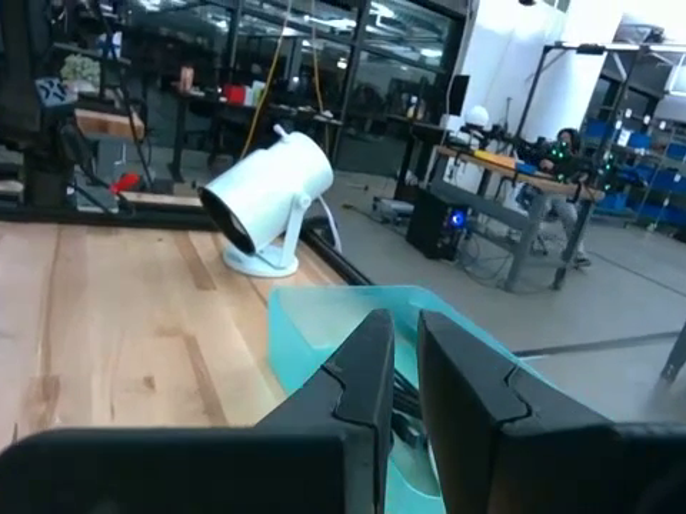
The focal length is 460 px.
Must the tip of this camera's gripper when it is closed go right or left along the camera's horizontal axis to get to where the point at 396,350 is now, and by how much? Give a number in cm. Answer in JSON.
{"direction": "right", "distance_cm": 4.3}

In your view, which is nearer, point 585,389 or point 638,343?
point 585,389

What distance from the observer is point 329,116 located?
4.20 meters

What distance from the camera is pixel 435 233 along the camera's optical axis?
11.792ft

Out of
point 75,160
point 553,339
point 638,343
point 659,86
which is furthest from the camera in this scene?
point 659,86

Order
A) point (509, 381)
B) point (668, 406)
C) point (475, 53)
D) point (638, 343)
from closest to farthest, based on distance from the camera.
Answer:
point (509, 381) → point (668, 406) → point (638, 343) → point (475, 53)

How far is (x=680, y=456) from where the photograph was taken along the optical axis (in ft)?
0.11

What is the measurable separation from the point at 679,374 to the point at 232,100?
144.12 inches

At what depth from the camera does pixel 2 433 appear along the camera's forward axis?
1.010 feet

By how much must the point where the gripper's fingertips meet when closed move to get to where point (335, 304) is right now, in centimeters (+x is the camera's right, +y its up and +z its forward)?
(-2.4, -3.2, 38.0)

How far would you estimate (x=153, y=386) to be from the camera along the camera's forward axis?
37.9 cm

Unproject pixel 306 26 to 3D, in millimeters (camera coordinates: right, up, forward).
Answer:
(-315, 2047, 4118)

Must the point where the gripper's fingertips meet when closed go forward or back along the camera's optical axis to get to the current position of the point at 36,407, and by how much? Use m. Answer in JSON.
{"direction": "forward", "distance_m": 0.225}

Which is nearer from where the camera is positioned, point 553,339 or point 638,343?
point 553,339

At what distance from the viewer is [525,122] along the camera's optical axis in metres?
4.56

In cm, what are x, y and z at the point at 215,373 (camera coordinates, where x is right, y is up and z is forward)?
(-11.0, -10.1, 41.0)

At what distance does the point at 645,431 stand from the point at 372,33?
4860 millimetres

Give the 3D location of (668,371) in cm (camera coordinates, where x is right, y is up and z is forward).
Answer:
(192.4, -68.0, 262.1)

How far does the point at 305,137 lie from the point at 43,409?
0.43 m

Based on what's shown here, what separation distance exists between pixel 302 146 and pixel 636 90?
565.7cm

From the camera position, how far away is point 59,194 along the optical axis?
638 mm

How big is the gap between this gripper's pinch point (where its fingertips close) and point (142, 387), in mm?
329

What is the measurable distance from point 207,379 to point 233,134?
392.5cm

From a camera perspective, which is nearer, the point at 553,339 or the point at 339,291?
the point at 339,291

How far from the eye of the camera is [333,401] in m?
0.06

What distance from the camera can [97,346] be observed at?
0.41 m

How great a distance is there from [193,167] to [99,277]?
3.82 metres
